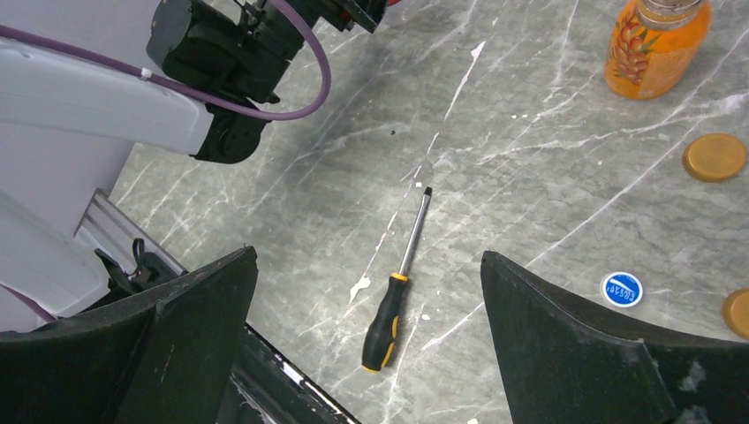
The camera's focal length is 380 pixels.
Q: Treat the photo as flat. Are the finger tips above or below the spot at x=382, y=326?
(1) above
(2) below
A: 1
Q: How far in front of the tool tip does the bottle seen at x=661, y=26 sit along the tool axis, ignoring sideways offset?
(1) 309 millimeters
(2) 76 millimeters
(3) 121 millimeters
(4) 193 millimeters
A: 4
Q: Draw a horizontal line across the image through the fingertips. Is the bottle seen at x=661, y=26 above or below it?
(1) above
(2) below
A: 1
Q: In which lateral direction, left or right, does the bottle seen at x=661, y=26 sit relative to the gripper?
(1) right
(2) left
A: 1
